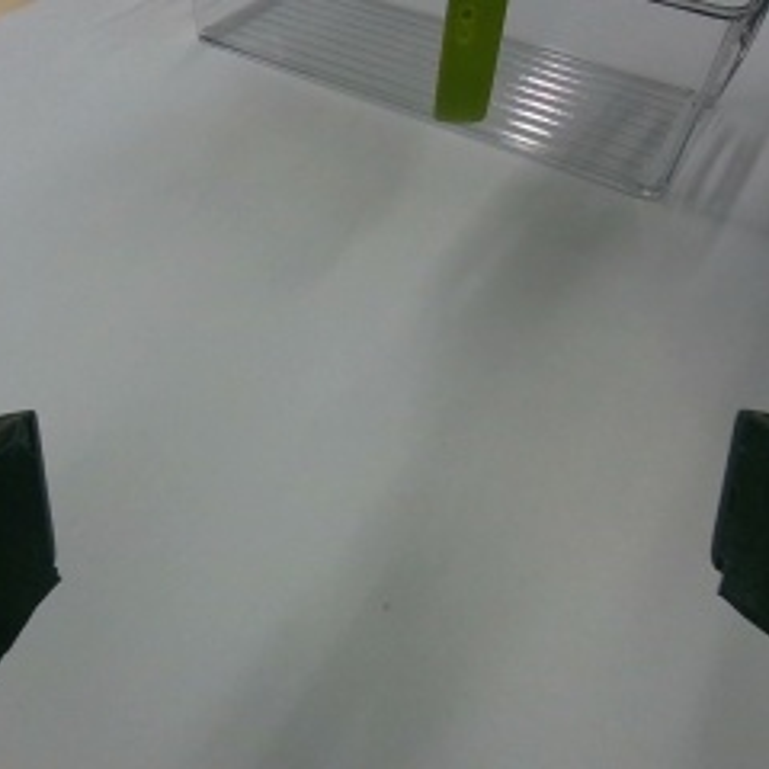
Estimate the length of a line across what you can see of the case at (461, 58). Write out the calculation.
Real size ≈ 1.5 cm
Edges: (439, 55), (495, 64)
Size in the image = √((495 − 439)² + (64 − 55)²) = 57 px
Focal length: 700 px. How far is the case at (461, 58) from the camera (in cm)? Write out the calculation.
Distance from the camera = focal length × real size ÷ size in the image = 700 × 1.5 ÷ 57 = 18.4 cm
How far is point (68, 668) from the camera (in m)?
0.171
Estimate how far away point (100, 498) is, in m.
0.200
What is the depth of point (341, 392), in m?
0.226
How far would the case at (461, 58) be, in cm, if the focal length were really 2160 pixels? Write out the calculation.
Distance from the camera = focal length × real size ÷ size in the image = 2160 × 1.5 ÷ 57 = 56.8 cm
